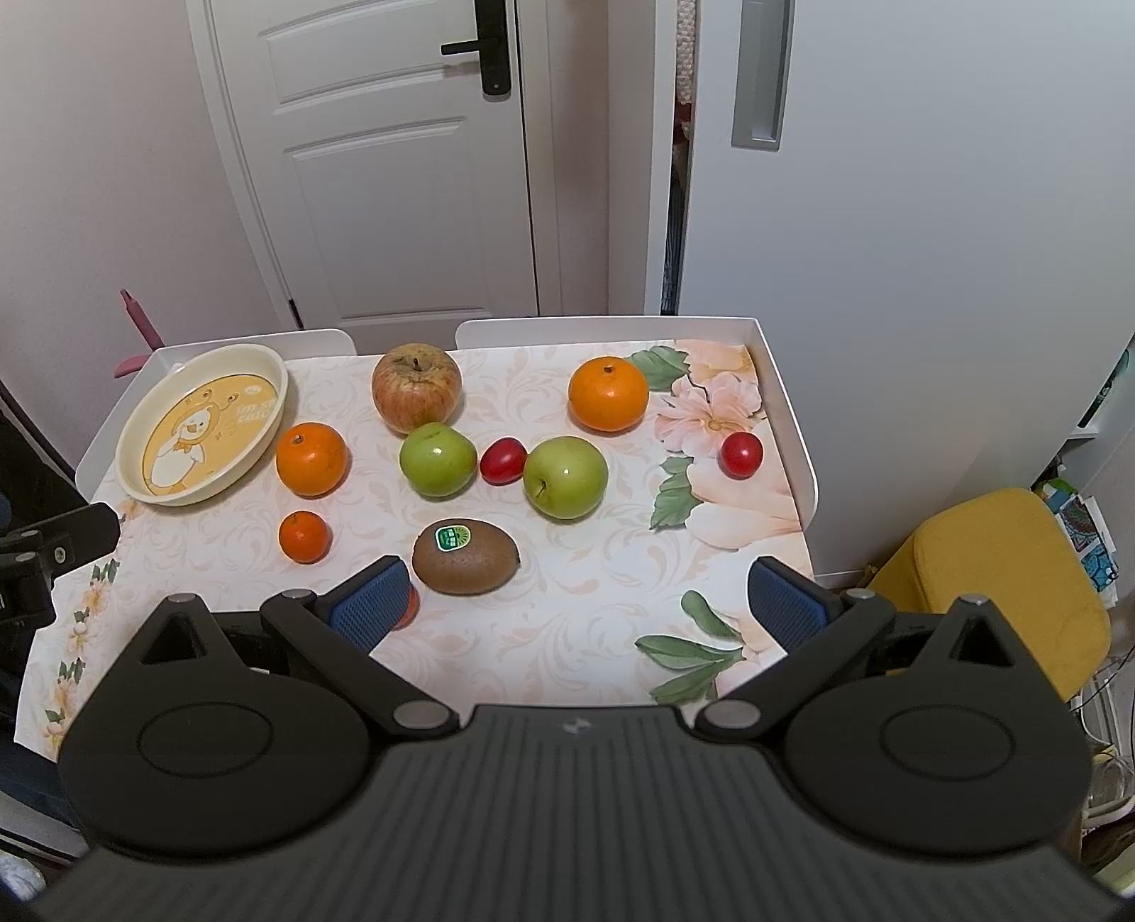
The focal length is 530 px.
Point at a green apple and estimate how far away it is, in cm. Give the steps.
Pixel: (565, 471)
Edges: (523, 477), (607, 477)
Apparent size = 607 - 523 = 84 px
True size ≈ 5.5 cm
Depth = focal length × true size / apparent size = 530 × 5.5 / 84 = 34.7 cm
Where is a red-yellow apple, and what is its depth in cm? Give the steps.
Pixel: (416, 385)
Edges: (373, 398), (460, 372)
Apparent size = √((460 - 373)² + (398 - 372)²) = 91 px
True size ≈ 7.0 cm
Depth = focal length × true size / apparent size = 530 × 7.0 / 91 = 40.8 cm
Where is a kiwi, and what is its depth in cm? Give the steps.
Pixel: (459, 555)
Edges: (412, 556), (518, 556)
Apparent size = 518 - 412 = 106 px
True size ≈ 6.6 cm
Depth = focal length × true size / apparent size = 530 × 6.6 / 106 = 33.0 cm
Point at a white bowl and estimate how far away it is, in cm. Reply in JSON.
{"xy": [211, 418], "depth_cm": 43.3}
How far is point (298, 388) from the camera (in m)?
0.463
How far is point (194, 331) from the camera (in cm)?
105.6
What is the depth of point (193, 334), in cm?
105.6
